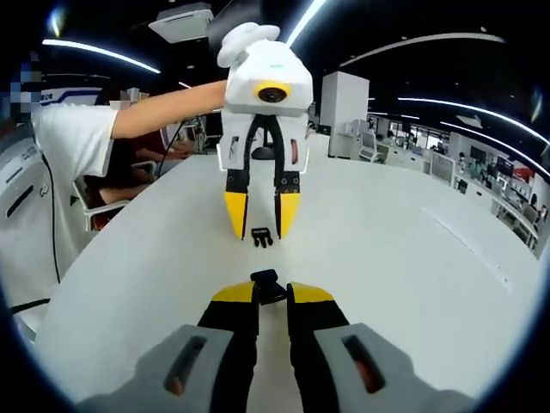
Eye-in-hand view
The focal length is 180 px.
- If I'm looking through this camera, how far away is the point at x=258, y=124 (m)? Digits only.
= 0.173
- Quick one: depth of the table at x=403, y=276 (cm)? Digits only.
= 14.2
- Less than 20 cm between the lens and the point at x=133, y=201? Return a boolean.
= False
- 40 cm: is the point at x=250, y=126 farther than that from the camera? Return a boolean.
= False
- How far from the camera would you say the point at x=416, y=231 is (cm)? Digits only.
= 22.0
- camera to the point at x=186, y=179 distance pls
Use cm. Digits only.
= 37.4
